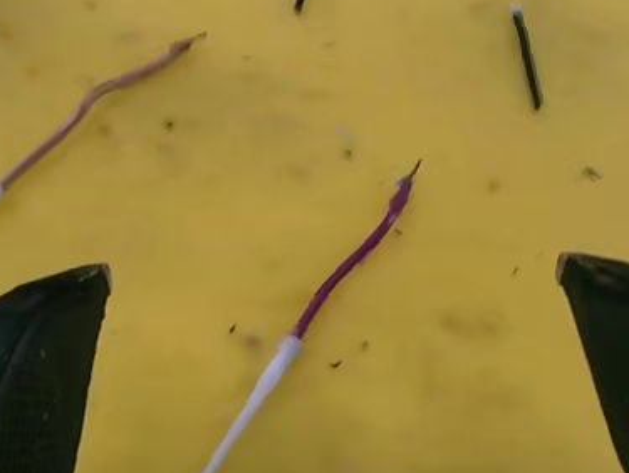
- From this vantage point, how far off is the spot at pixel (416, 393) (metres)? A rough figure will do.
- 0.18 m
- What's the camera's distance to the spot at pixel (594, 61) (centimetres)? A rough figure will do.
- 26 cm
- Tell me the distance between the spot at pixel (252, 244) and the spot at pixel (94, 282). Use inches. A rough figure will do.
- 4 in
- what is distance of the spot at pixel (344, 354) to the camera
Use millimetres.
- 183 mm
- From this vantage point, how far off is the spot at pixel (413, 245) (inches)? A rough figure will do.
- 8 in
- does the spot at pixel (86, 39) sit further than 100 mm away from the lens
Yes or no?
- yes
